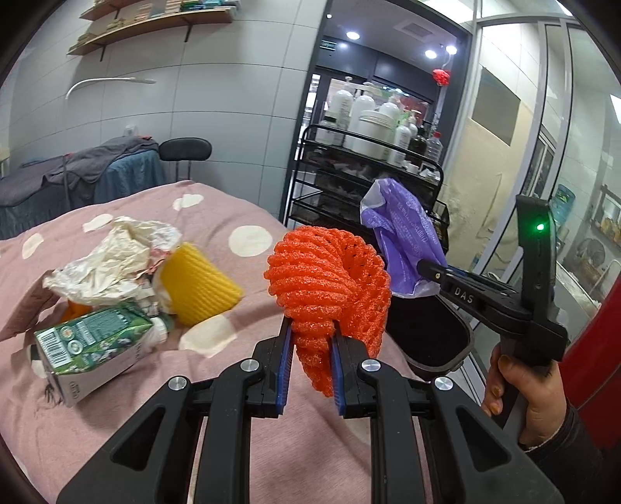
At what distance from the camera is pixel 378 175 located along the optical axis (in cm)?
67.8

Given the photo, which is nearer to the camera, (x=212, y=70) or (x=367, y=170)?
(x=367, y=170)

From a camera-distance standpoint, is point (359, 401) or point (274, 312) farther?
point (274, 312)

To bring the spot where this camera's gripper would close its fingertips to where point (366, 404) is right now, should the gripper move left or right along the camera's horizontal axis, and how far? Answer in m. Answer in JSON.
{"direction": "right", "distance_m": 0.017}

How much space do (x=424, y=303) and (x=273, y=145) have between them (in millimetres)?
1134

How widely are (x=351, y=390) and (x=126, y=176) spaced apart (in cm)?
108.6

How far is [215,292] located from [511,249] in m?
1.342

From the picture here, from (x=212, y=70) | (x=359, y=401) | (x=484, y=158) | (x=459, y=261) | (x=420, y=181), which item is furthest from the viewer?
(x=459, y=261)

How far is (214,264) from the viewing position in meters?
0.315

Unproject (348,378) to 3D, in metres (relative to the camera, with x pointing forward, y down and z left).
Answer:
(0.072, 0.040, -0.012)

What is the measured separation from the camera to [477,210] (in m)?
1.561

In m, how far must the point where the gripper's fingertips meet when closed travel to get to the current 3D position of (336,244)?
0.047

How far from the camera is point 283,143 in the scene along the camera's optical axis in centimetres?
120.8

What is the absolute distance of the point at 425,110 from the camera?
376.1cm

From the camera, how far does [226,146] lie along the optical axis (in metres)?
1.169

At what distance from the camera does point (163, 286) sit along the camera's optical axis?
22.7 cm

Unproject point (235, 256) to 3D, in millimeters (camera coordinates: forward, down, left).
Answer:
(322, -6, 107)

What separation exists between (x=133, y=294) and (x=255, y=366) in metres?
0.185

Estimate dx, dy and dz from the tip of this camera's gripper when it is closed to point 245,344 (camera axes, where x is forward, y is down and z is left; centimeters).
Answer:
(7.4, 4.3, 6.1)

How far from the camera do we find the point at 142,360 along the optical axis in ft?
0.529

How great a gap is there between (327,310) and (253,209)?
361 millimetres

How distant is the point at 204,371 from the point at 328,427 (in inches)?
4.43

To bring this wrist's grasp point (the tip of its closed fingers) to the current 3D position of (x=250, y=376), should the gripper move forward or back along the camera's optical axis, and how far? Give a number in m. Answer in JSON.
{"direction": "back", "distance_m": 0.061}

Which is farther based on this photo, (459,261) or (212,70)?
(459,261)

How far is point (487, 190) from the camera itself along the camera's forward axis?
146.3 centimetres

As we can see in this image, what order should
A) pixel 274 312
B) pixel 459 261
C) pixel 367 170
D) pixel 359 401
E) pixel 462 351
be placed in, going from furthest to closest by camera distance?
pixel 459 261
pixel 367 170
pixel 462 351
pixel 274 312
pixel 359 401

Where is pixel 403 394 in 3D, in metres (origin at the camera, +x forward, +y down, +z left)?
(0.059, 0.040, -0.027)
